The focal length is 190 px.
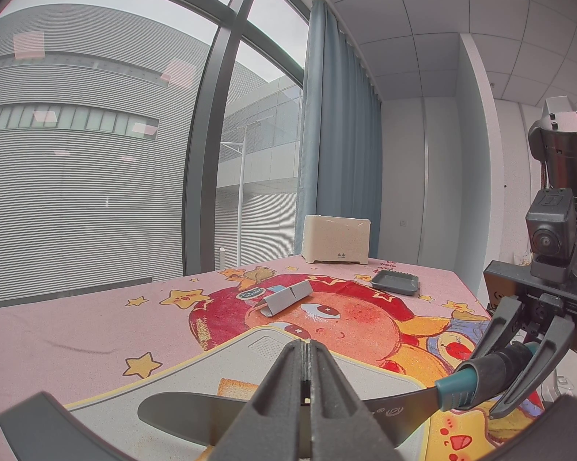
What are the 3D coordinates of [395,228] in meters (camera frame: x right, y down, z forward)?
(1.519, -0.047, 2.481)

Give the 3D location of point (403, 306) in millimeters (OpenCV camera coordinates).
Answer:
(207, 135, 291)

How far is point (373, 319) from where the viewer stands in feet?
0.82

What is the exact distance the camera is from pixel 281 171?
1.23 m

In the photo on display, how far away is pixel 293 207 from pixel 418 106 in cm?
266.8

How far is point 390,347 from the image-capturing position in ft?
0.59

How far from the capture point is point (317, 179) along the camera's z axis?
1.12 m

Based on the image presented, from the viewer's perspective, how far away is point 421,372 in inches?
5.14

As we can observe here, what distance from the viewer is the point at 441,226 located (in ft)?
6.78

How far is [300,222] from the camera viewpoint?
1.13 metres

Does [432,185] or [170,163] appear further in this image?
[432,185]

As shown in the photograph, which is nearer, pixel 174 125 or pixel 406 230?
pixel 174 125

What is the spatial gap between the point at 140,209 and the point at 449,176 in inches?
120.86

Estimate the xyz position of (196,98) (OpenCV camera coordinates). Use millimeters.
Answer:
(-438, -629, 761)

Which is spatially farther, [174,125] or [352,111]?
[352,111]

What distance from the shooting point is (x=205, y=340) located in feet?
0.61

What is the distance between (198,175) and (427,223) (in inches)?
104.78

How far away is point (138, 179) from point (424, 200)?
2.89 metres

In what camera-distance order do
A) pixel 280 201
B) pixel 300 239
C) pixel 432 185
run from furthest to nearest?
pixel 432 185 > pixel 280 201 > pixel 300 239

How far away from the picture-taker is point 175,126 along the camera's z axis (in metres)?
0.72

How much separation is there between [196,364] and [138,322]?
12.3 centimetres

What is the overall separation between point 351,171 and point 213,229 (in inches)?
52.26

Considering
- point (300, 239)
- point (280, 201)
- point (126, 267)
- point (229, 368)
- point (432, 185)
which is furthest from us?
point (432, 185)
